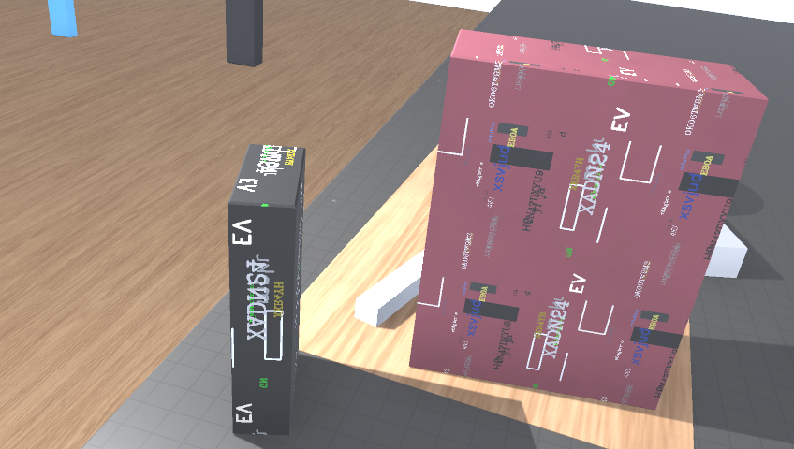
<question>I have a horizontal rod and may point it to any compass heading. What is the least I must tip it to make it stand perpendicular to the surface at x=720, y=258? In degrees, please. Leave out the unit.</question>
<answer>0</answer>
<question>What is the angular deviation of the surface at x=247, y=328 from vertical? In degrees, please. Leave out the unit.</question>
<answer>0</answer>
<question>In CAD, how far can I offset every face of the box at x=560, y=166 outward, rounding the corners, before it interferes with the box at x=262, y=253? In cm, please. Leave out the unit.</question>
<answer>6</answer>
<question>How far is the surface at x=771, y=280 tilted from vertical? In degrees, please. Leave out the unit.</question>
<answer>90</answer>
